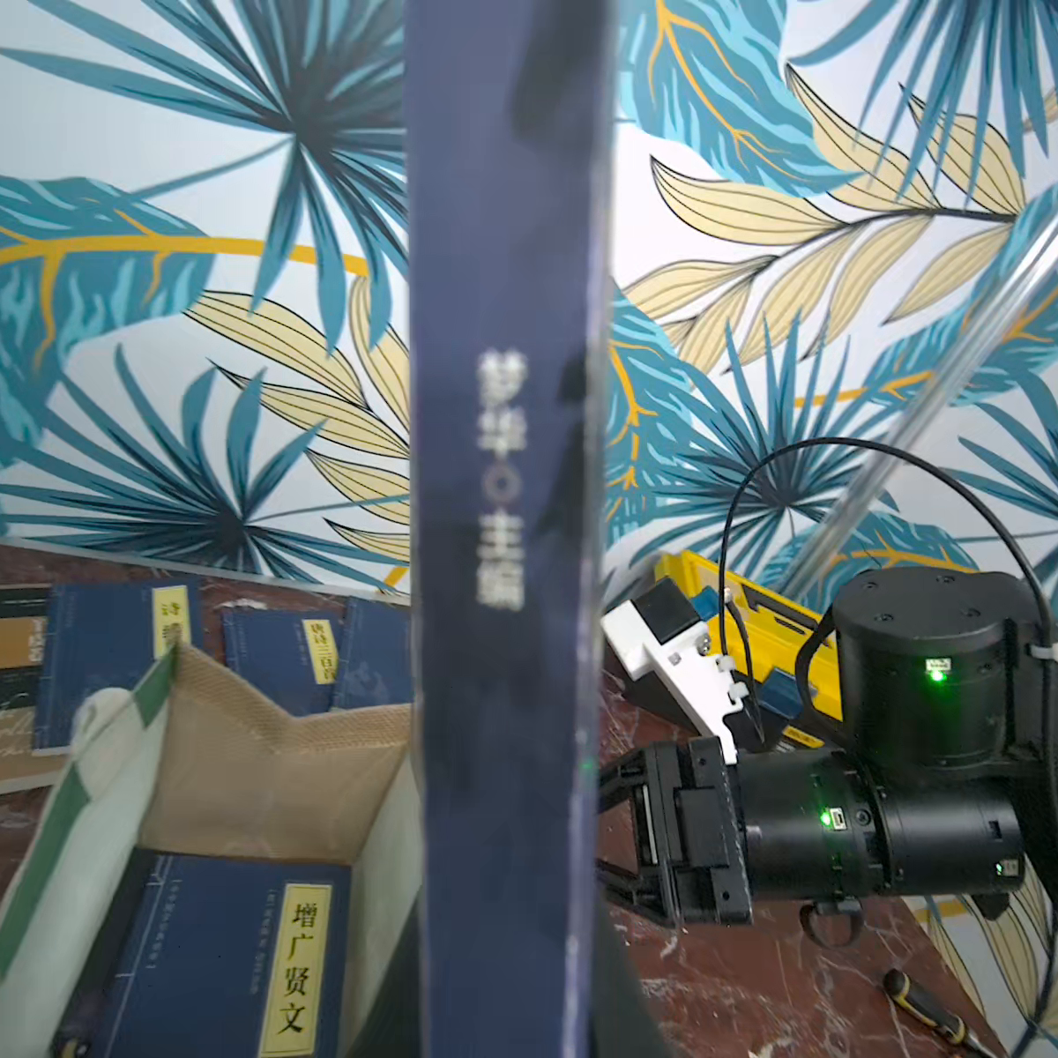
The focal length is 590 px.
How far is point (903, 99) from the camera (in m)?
0.663
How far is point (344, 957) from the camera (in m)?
0.386
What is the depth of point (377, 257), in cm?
60.9
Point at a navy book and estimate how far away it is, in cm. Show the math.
Pixel: (228, 979)
Edges: (121, 955), (343, 970)
Size in pixels = sqrt((343 - 121)^2 + (970 - 955)^2) = 223 px
True size: about 13.1 cm
Distance = focal length * true size / size in pixels = 590 * 13.1 / 223 = 34.7 cm
